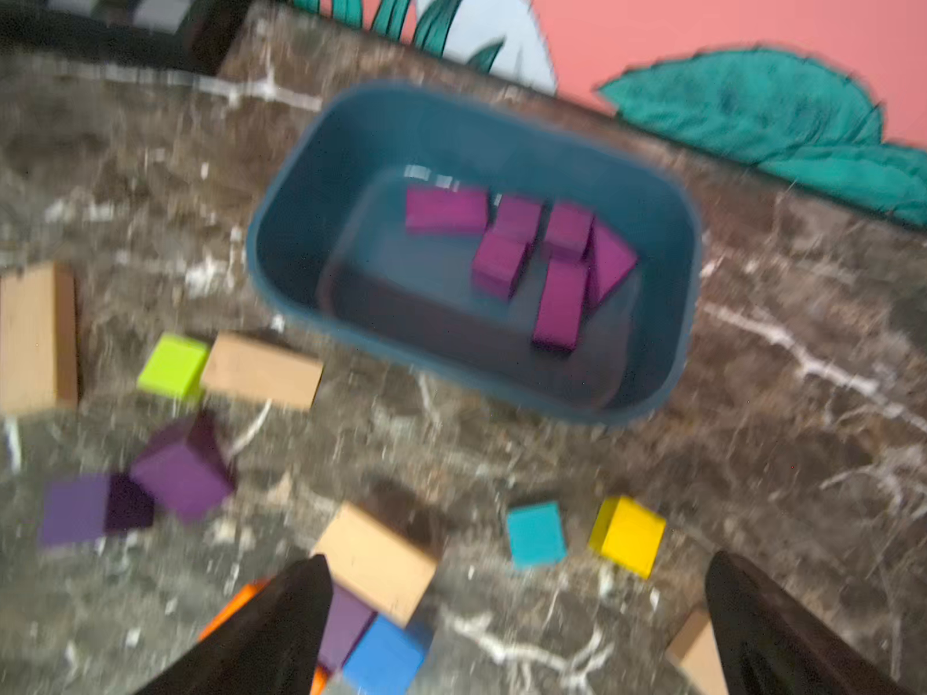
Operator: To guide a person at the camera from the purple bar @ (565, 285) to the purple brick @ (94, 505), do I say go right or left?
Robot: Left.
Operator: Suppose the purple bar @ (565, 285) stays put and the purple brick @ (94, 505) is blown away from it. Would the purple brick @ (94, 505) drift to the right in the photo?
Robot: No.
